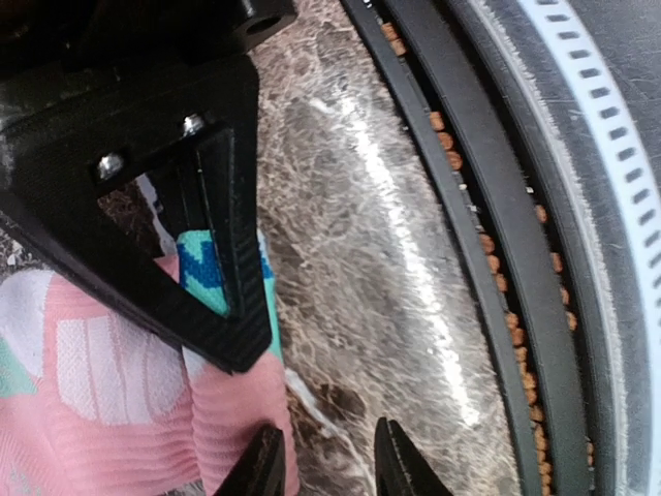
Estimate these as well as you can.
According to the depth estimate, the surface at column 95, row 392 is 10.2cm from the camera.
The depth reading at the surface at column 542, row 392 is 12.1cm.
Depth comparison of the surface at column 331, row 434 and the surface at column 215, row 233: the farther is the surface at column 331, row 434.
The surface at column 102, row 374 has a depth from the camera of 10.3cm.
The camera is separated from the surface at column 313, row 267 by 12.0cm.
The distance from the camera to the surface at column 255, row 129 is 8.4cm.
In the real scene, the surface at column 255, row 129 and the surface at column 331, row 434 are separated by 10.4cm, point to point.
